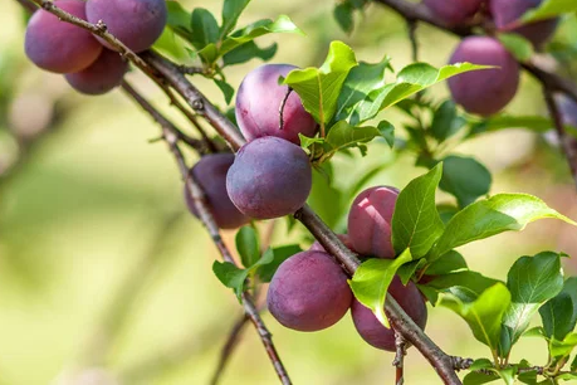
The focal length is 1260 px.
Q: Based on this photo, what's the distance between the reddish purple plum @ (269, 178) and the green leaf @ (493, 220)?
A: 10.5 centimeters
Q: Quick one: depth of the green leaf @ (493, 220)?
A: 57.8 centimeters
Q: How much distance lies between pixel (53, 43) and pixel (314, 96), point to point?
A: 15.6 centimeters
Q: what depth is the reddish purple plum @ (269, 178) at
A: 56.7 centimeters
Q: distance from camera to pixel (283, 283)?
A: 59.5 centimeters
